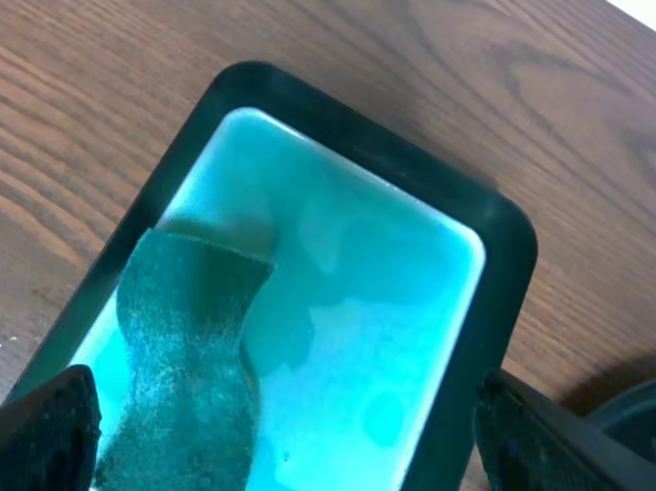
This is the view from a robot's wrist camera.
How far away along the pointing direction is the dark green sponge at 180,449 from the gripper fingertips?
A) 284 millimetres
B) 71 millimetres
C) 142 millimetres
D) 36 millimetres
B) 71 millimetres
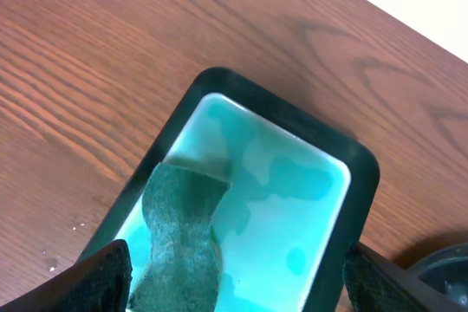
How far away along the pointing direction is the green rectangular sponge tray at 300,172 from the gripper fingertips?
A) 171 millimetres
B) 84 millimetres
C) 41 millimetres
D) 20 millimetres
A) 171 millimetres
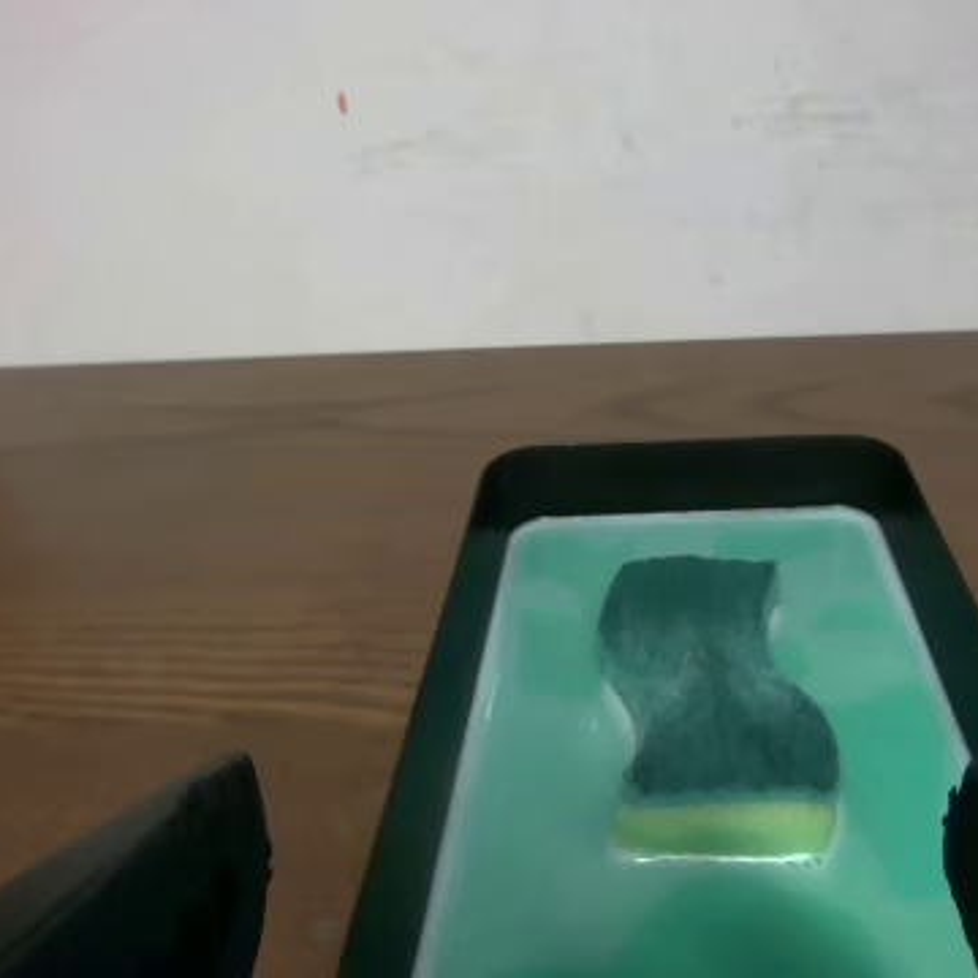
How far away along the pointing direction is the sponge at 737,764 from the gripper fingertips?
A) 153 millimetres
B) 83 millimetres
A) 153 millimetres
